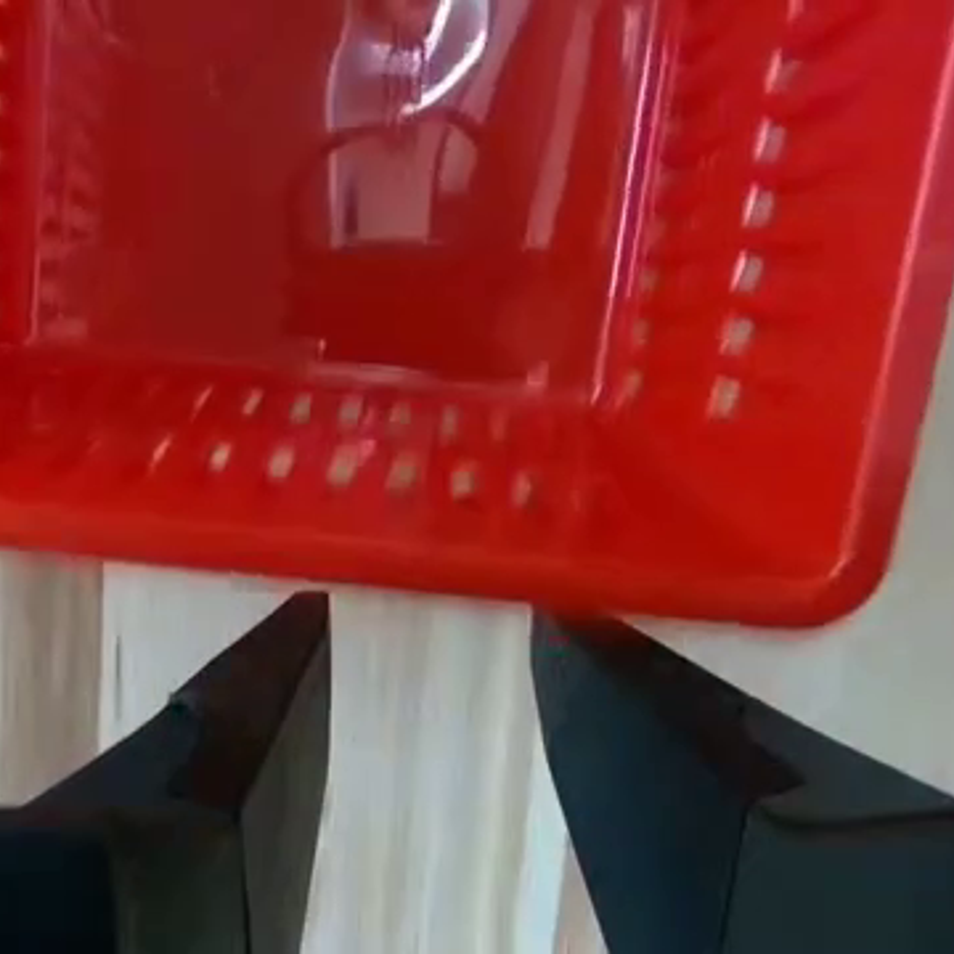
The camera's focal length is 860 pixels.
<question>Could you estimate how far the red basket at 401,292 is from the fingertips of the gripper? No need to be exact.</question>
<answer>roughly 6 centimeters</answer>
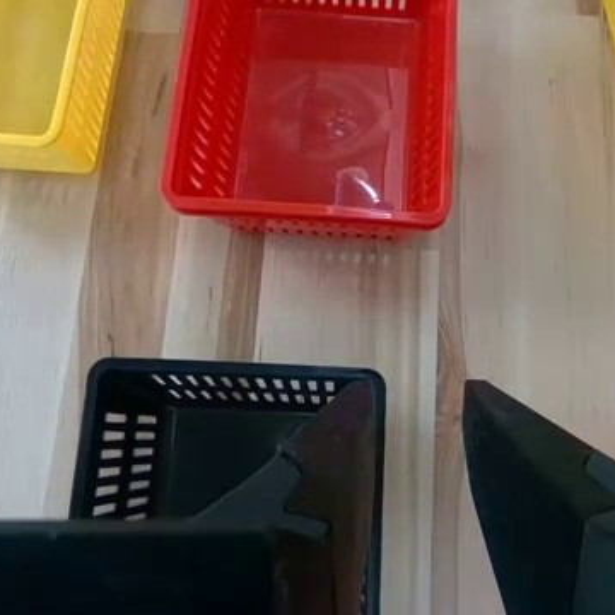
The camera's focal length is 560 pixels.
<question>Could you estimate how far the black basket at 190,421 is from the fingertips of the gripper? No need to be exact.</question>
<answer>roughly 18 centimeters</answer>
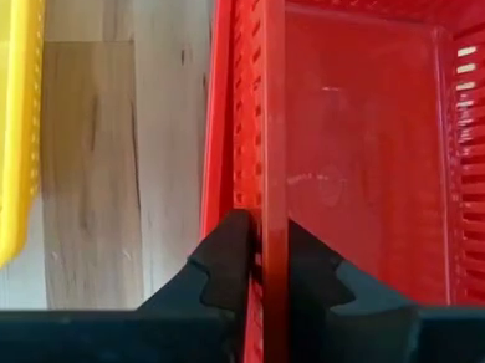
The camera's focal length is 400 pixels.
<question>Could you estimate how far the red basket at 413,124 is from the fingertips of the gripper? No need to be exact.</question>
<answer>roughly 12 centimeters</answer>
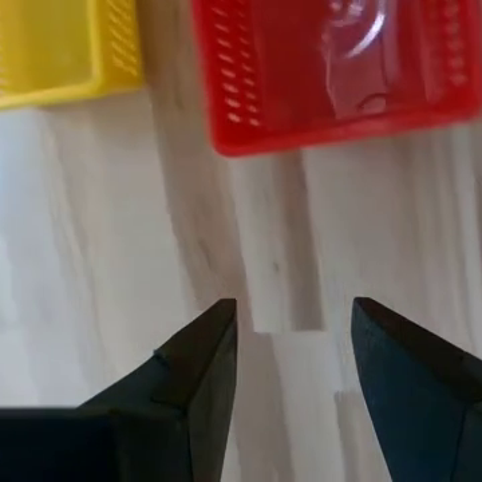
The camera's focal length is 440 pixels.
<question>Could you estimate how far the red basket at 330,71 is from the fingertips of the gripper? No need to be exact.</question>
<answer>roughly 17 centimeters</answer>
